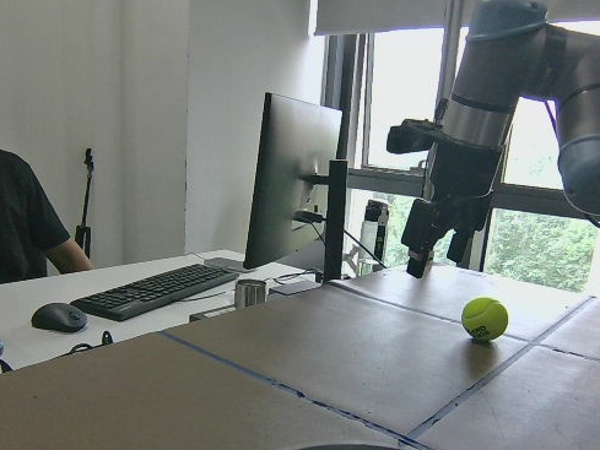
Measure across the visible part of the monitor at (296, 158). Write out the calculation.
Actual span ≈ 31.3 cm
Edges: (284, 256), (304, 102)
Apparent span = √((304 - 284)² + (256 - 102)²) = 155 px
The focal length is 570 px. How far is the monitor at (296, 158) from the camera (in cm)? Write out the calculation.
Distance = focal length · actual span / apparent span = 570 · 31.3 / 155 = 115.1 cm
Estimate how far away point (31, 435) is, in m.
0.525
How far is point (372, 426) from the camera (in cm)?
58.9
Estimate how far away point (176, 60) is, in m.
2.296
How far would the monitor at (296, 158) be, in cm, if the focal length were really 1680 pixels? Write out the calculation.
Distance = focal length · actual span / apparent span = 1680 · 31.3 / 155 = 339.3 cm
